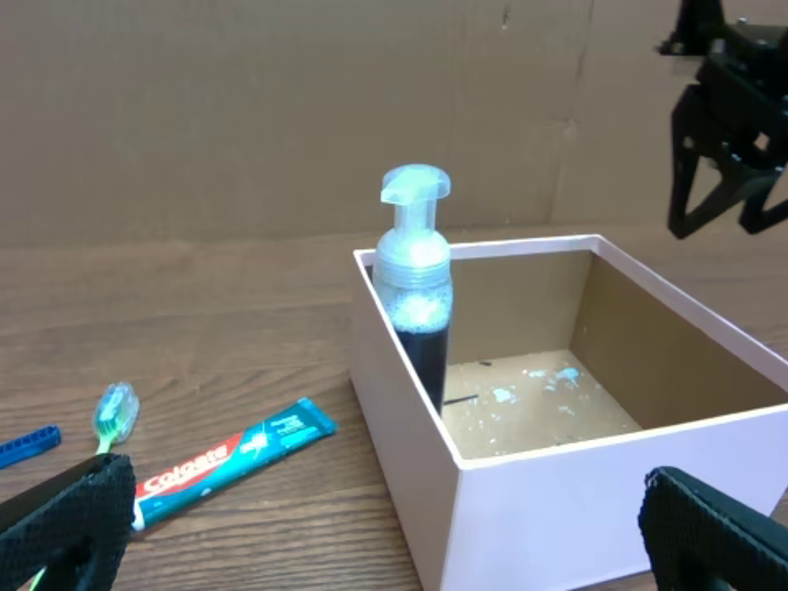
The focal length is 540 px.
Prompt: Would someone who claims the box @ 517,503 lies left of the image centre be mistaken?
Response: yes

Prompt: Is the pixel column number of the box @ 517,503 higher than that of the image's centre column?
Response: yes

